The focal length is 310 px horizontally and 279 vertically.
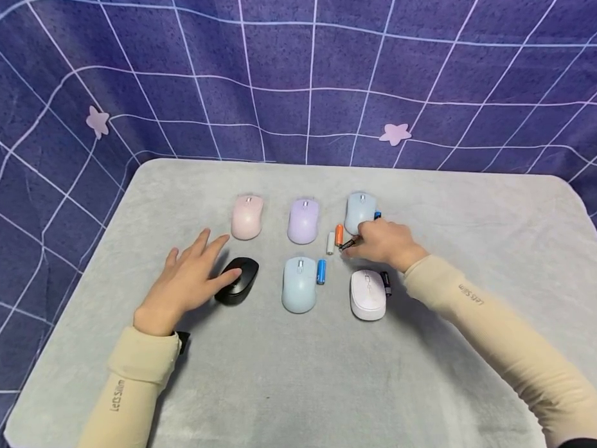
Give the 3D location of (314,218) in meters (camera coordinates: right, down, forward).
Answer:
(0.032, -0.013, 0.613)

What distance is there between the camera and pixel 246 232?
60.9 cm

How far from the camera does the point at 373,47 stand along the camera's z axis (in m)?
0.462

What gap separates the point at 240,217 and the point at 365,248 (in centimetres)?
26.0

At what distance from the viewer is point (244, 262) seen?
563 mm

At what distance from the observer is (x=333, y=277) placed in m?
0.555

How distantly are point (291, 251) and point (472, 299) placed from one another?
1.060 ft

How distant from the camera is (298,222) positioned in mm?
602

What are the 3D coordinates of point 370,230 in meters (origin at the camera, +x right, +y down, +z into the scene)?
(0.120, 0.012, 0.502)

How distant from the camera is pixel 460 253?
58.2cm

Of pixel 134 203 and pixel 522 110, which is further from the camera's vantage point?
pixel 134 203

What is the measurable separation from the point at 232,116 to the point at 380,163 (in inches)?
13.48

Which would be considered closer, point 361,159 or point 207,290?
point 207,290

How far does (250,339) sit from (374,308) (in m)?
0.211

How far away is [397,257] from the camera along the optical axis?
450 mm

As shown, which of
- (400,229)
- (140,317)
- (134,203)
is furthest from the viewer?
(134,203)

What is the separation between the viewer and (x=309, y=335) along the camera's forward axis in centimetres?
50.3

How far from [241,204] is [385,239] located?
1.006 ft

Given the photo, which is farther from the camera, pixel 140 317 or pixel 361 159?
pixel 361 159

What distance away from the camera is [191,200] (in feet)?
2.192

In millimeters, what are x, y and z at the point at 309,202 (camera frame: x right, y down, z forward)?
(22, -48, 632)

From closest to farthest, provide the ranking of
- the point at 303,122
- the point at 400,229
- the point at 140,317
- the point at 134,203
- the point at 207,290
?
the point at 140,317 < the point at 207,290 < the point at 400,229 < the point at 303,122 < the point at 134,203

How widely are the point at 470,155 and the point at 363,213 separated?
0.284m
